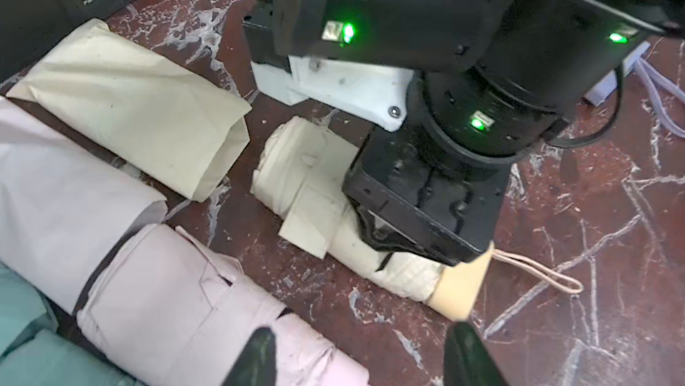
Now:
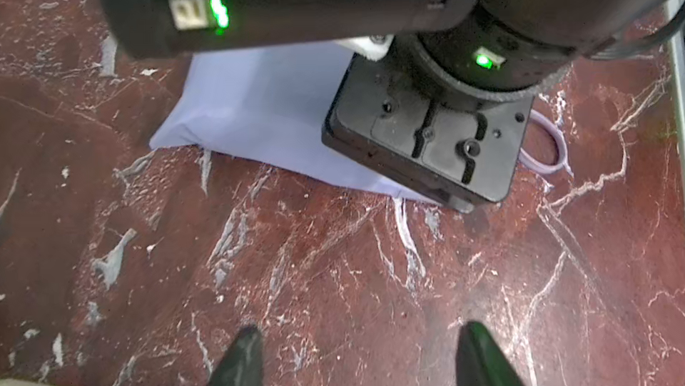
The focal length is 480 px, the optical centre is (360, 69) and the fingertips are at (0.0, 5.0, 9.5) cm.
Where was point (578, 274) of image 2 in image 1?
[648, 233]
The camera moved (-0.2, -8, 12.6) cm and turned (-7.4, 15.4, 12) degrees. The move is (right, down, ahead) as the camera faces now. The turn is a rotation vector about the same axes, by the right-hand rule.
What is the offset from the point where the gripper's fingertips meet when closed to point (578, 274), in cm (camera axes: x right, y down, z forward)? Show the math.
Match in image 1: (648, 233)
Lens distortion: small
Corrected for the turn = (648, 233) rotated by (7.4, -15.4, -12) degrees = (506, 110)
Parallax in y = 110 - 274 = -164 px
Pixels from centre = 110 - 69 = 41 px
Depth = (focal length * move down - pixels from centre * move ahead) / parallax = (480 * (-8) - 41 * 12.6) / (-164) = (-3840 - 516.6) / (-164) = -4356.6 / (-164) = 26.6 cm
Right of the camera ≈ 12.1 cm
Down from the camera ≈ 10.6 cm
Offset = (right, down, depth) - fingertips = (12.1, 10.6, 26.6) - (0.0, 5.0, 9.5) = (12.1, 5.6, 17.1) cm
Would closing now pinch that exact spot? no
